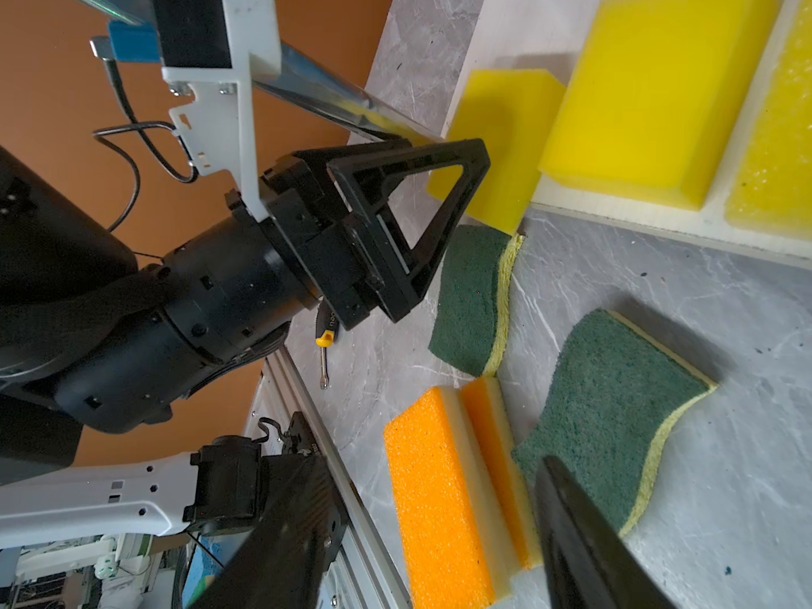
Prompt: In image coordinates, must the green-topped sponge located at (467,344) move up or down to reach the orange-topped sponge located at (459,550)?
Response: Down

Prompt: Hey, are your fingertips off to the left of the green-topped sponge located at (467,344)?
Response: Yes

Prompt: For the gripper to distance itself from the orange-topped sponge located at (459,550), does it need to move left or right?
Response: Left

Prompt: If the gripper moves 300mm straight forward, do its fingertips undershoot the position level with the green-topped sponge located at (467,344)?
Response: No

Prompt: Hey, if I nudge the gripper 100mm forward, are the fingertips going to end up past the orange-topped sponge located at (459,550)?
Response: Yes

